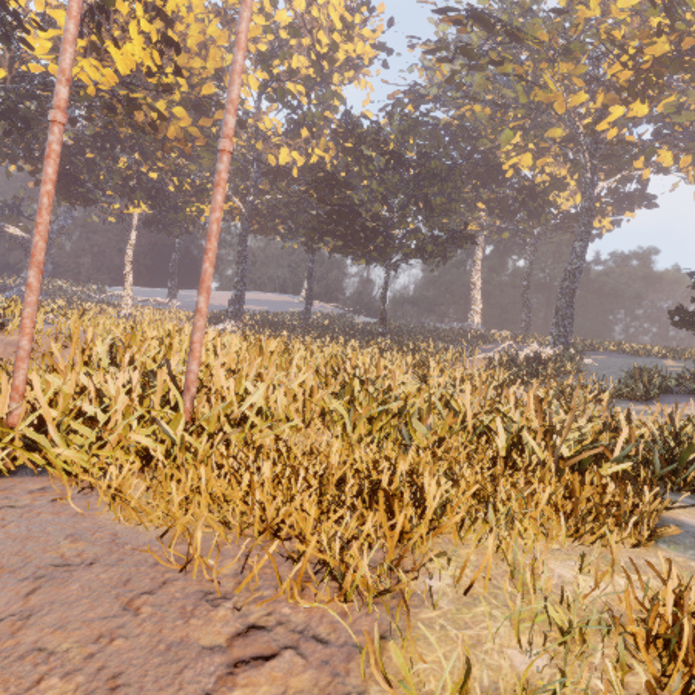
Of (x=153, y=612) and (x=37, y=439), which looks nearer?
(x=153, y=612)

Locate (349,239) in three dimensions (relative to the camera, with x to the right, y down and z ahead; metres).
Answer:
(0.17, -8.14, 36.79)

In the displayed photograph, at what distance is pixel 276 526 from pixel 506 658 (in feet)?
6.97

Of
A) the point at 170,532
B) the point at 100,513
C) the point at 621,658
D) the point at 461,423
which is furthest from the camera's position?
the point at 461,423

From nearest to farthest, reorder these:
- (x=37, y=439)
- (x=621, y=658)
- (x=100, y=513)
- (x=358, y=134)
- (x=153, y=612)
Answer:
(x=621, y=658), (x=153, y=612), (x=100, y=513), (x=37, y=439), (x=358, y=134)

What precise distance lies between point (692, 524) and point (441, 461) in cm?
298

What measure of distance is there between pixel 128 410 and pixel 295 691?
4.53 meters

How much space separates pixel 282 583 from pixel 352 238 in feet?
112

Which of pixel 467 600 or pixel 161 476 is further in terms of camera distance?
pixel 161 476

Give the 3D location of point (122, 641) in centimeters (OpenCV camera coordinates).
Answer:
(-133, 174, 301)

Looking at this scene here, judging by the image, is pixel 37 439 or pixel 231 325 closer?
pixel 37 439

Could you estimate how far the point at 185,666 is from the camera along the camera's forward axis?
287 cm

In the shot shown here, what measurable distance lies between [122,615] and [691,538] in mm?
5438

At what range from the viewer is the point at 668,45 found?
76.7 feet

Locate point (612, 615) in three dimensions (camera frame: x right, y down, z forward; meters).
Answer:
(1.68, 1.69, 3.11)

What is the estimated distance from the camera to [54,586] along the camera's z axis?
138 inches

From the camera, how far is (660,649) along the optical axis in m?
3.06

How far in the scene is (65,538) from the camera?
13.9 ft

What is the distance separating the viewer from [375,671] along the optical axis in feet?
8.69

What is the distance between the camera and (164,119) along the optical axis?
27883 mm

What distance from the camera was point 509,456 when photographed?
260 inches

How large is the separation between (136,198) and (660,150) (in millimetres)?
41383

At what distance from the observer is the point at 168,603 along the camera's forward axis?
3.40 m
